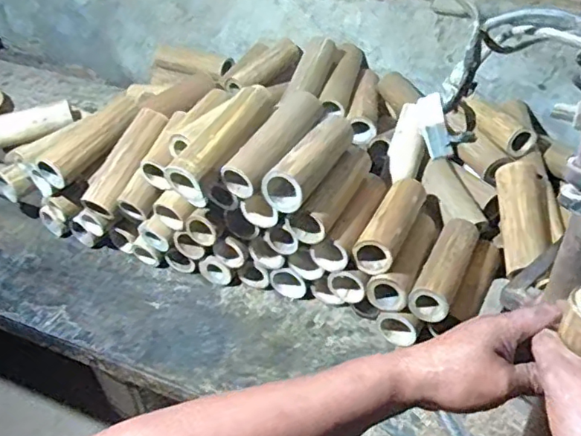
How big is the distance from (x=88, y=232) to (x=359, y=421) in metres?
0.645

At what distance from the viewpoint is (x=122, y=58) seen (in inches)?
54.08

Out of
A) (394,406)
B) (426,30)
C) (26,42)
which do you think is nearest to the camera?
(394,406)

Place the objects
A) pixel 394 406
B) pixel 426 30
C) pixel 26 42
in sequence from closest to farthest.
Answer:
1. pixel 394 406
2. pixel 426 30
3. pixel 26 42

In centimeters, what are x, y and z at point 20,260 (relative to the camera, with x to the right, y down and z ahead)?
(-44.6, 6.9, 91.7)

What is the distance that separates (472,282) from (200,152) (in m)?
0.421

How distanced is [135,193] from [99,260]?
15.8cm

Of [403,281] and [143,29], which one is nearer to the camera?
[403,281]

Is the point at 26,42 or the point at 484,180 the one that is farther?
the point at 26,42

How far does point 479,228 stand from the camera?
0.848m

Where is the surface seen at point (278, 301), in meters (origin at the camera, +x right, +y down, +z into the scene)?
(-0.018, 0.124, 0.831)

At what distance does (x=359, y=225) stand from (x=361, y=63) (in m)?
0.452

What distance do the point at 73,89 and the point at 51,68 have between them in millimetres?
72

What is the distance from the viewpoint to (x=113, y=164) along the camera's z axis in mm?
853

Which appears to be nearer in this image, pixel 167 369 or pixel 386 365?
pixel 386 365

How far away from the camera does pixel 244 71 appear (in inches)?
40.99

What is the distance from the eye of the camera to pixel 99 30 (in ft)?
4.378

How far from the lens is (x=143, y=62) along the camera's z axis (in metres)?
1.360

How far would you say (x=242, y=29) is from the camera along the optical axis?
118.9 cm

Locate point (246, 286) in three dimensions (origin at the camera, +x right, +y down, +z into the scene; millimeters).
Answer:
(-67, 104, 854)

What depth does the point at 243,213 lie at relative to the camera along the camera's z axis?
74.9 centimetres

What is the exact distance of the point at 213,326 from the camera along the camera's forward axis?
31.37 inches

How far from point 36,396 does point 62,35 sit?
2.982ft
